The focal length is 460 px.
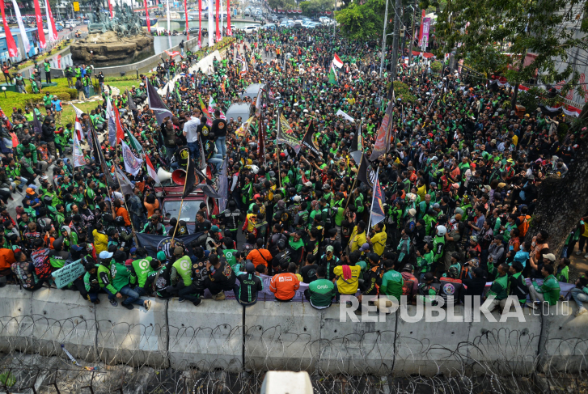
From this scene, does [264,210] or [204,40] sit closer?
[264,210]

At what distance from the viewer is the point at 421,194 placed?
39.1 ft

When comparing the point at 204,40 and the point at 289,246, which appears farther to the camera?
the point at 204,40

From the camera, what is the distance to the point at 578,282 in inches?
304

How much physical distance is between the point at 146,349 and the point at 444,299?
509cm

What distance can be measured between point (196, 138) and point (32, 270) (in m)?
6.40

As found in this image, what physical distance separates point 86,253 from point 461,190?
9980 mm

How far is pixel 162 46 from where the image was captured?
6316cm

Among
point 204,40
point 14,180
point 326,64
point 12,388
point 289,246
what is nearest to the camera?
point 12,388

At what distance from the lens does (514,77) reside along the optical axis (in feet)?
39.2

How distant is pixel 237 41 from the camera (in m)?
54.2

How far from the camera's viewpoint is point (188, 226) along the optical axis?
36.0 ft

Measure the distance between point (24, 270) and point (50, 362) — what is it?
1.67 m

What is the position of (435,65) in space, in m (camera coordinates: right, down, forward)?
(11.57, -10.70, 37.47)

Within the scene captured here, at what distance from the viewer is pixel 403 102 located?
79.9 feet

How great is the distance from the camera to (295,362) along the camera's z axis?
7.78 m

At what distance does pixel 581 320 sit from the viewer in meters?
7.55

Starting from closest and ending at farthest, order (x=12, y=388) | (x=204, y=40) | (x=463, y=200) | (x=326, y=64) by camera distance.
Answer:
1. (x=12, y=388)
2. (x=463, y=200)
3. (x=326, y=64)
4. (x=204, y=40)

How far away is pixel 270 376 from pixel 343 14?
50.1 m

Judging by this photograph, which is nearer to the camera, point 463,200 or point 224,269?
point 224,269

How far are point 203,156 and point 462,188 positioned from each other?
291 inches

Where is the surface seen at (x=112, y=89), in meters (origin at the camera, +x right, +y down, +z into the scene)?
(-12.69, -7.50, 31.98)

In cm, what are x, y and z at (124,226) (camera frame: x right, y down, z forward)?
(-422, 72, 1136)
